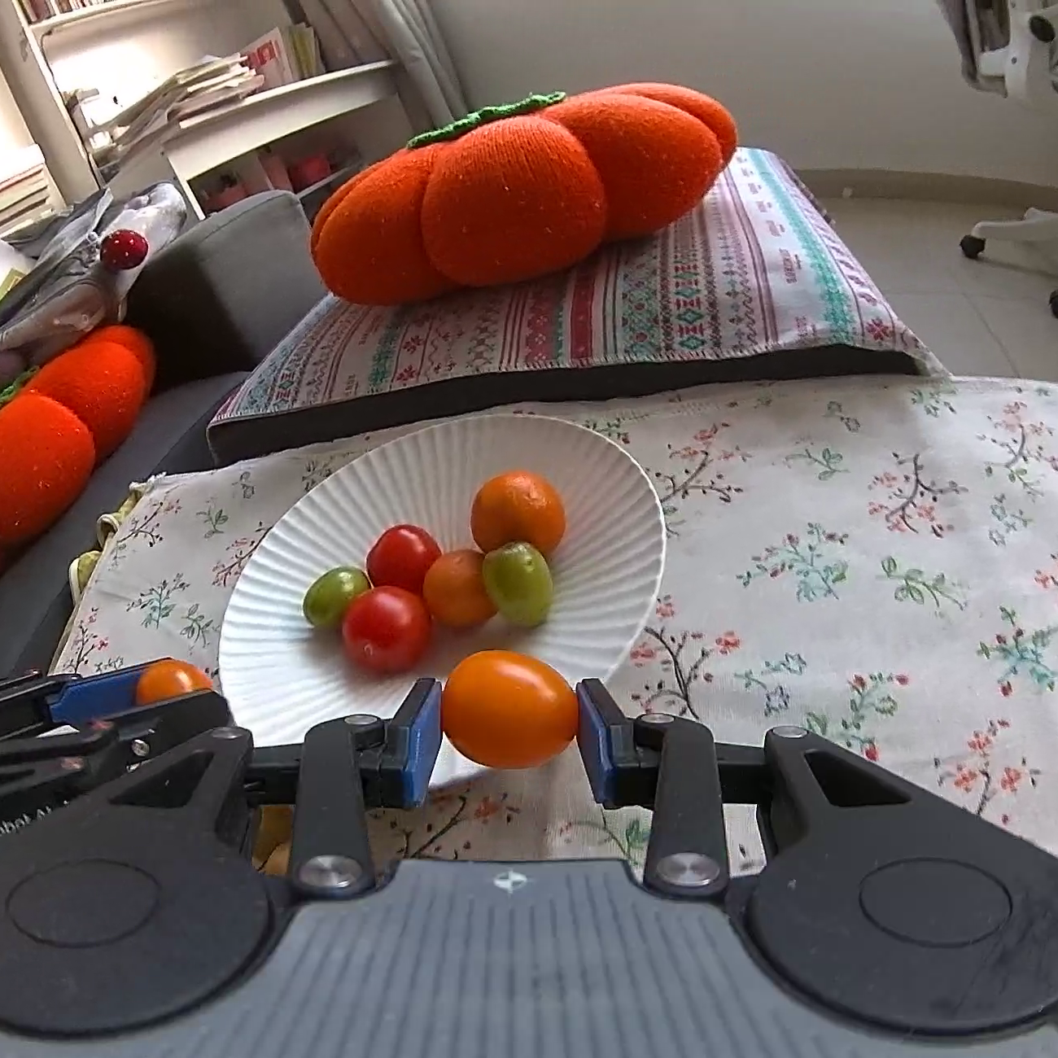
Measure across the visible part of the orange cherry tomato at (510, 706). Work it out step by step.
Physical size: about 2.8 cm
Edges: (510, 651), (510, 769)
Size in pixels = 769 - 651 = 118 px
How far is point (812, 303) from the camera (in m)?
0.309
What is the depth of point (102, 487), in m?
0.485
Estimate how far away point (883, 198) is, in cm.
136.2
